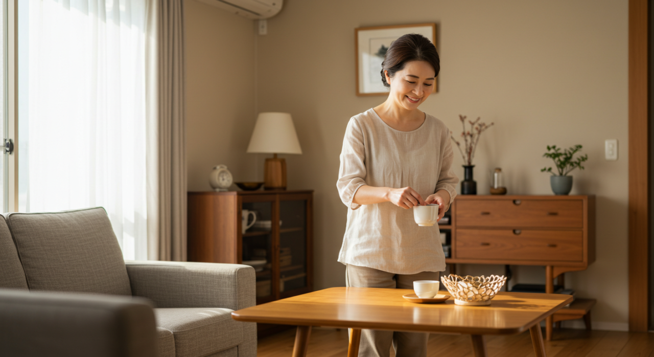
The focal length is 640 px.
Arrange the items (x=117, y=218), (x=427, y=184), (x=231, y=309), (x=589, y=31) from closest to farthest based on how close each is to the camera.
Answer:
(x=427, y=184) → (x=231, y=309) → (x=117, y=218) → (x=589, y=31)

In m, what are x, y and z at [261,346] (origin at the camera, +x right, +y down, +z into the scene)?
(-0.37, 0.96, 3.65)

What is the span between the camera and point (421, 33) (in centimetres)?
420

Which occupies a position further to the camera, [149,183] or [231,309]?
[149,183]

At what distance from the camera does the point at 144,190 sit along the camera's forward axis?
3400mm

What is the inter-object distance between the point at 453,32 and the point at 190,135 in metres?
1.82

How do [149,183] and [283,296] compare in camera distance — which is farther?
[283,296]

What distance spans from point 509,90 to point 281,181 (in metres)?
1.56

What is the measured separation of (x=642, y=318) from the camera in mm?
3803

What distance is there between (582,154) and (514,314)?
109 inches

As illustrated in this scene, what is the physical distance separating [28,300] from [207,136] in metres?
2.82

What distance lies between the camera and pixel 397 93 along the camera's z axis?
1862 millimetres

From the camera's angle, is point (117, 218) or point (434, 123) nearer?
point (434, 123)

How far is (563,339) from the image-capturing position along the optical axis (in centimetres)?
363

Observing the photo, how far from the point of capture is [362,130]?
187 cm

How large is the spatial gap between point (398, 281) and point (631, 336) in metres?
2.48

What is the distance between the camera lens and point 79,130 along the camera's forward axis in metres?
3.05

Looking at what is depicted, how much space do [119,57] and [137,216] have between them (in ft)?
2.72

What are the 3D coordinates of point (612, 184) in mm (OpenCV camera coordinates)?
(1720, 35, 3846)

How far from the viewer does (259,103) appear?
4629mm

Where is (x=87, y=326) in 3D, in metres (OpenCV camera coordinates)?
(-0.47, 0.29, 1.24)

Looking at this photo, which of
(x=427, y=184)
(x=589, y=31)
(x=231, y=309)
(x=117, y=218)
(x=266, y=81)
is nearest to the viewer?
(x=427, y=184)

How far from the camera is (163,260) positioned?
11.2 feet
